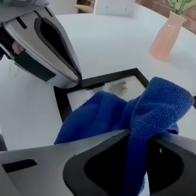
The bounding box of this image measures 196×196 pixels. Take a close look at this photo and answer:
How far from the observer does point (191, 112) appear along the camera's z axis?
0.166m

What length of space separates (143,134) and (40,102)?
13.5 centimetres

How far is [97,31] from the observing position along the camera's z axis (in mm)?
315

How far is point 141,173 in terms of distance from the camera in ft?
0.301

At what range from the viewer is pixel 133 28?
15.03 inches

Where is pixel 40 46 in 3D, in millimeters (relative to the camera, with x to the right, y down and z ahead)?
(-61, -48, 107)

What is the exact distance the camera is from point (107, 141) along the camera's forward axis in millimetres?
90

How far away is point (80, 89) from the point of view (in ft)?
0.554

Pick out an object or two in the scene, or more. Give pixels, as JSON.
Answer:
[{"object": "blue cloth", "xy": [118, 113]}]

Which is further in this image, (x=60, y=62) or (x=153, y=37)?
(x=153, y=37)

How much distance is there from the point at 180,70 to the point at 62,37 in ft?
0.981

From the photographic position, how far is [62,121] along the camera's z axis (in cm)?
14.0

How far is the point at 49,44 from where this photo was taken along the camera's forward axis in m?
0.118

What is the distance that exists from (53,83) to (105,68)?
0.113 m

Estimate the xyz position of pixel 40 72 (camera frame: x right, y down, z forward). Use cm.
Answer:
(-6.3, -2.5, 12.0)

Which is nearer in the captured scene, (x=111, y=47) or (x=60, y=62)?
(x=60, y=62)

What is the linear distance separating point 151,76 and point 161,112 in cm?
15.6
